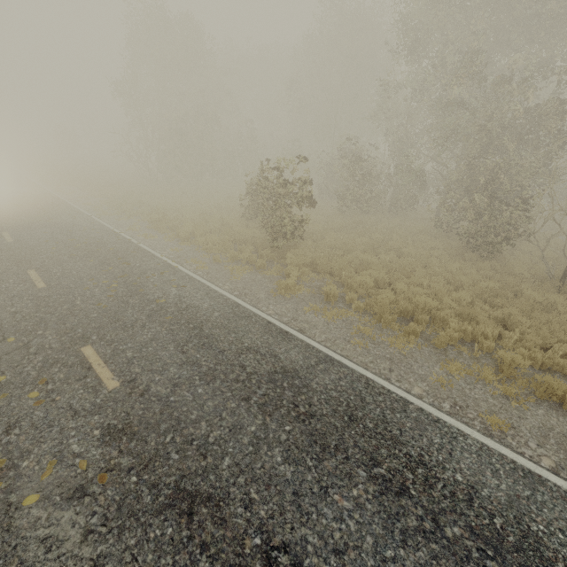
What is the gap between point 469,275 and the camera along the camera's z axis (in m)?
10.8

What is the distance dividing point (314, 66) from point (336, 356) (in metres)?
33.5

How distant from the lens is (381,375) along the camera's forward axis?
5.88m

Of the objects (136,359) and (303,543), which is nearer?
(303,543)

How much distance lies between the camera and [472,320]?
325 inches

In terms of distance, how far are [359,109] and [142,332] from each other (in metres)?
25.4

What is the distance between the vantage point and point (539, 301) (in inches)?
349

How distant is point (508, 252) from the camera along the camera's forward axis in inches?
558

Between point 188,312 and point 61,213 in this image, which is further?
point 61,213

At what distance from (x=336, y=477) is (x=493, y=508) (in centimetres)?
199

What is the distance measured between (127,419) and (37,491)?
1159mm

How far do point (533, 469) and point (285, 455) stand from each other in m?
3.64

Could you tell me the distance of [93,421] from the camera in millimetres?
4266

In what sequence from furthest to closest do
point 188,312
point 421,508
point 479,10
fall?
point 479,10 → point 188,312 → point 421,508

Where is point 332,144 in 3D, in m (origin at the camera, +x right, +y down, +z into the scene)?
(4.40, -12.39, 25.34)

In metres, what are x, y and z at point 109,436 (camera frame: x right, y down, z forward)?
(-2.50, 2.19, 4.07)

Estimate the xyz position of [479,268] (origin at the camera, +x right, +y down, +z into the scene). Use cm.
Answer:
(793, -59, 1145)

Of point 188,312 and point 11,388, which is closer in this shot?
point 11,388

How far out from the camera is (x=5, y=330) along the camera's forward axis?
603 centimetres

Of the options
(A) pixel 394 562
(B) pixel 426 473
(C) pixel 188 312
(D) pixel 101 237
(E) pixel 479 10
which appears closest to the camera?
(A) pixel 394 562

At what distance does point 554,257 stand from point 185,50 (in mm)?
30378

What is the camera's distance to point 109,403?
456 cm

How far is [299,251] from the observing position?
37.6 feet
